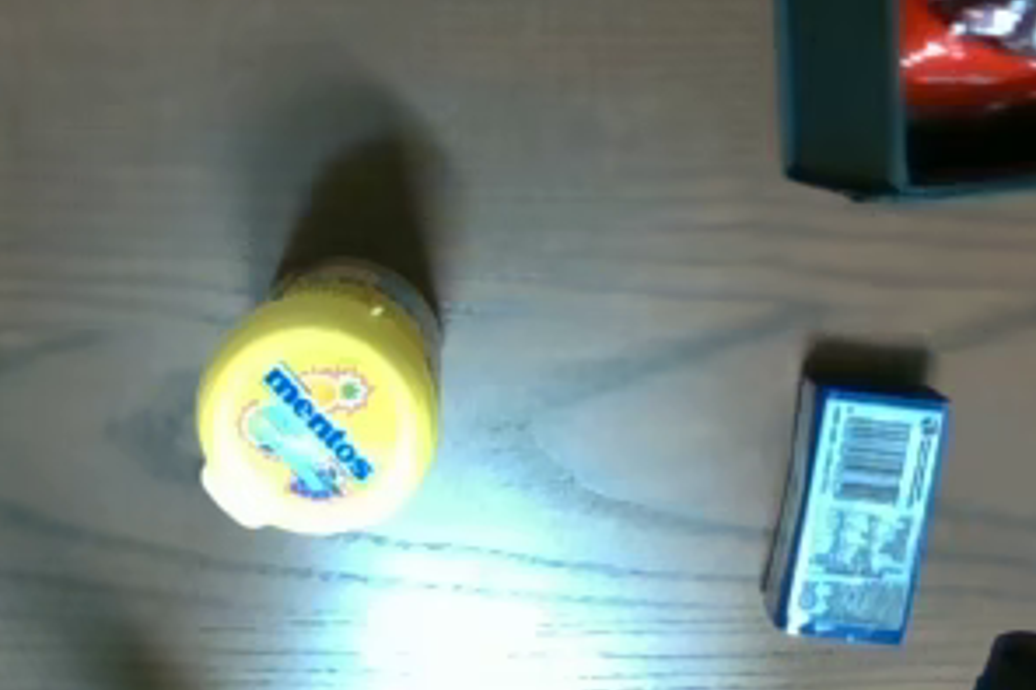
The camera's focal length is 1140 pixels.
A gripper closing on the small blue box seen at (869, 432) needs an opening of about four centimetres.
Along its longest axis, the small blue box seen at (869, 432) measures eight centimetres.
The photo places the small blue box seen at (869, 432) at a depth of thirty-three centimetres.
